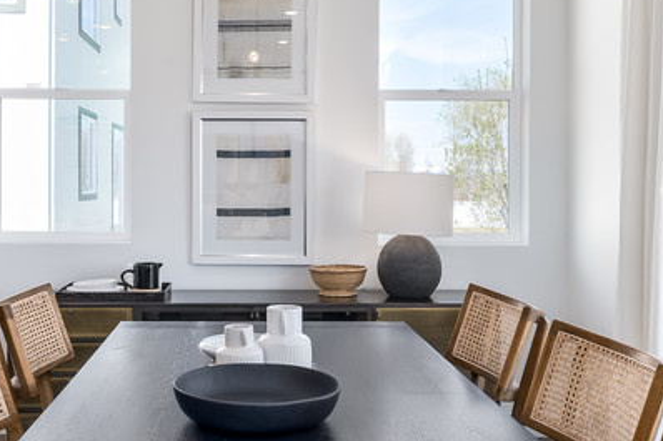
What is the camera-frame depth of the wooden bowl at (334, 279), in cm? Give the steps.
Opposite edges: (309, 272), (367, 272)
True size parallel to the image plane: about 25.9 cm
Size in the image = 367 - 309 = 58 px
Focal length: about 870 px
Distance = focal length * true size / size in the image = 870 * 25.9 / 58 = 388.5 cm
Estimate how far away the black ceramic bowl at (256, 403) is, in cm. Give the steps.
Opposite edges: (174, 396), (338, 396)
True size parallel to the image plane: about 30.8 cm
Size in the image = 338 - 174 = 164 px
Distance = focal length * true size / size in the image = 870 * 30.8 / 164 = 163.4 cm
